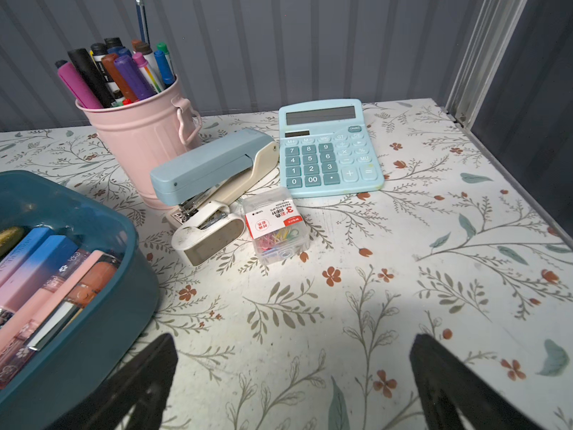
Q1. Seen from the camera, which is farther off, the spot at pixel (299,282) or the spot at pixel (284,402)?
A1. The spot at pixel (299,282)

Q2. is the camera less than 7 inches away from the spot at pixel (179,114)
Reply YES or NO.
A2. NO

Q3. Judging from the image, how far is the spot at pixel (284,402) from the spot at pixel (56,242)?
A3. 10.2 inches

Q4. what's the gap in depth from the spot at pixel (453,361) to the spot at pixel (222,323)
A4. 4.8 inches

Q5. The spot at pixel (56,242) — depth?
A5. 9.8 inches

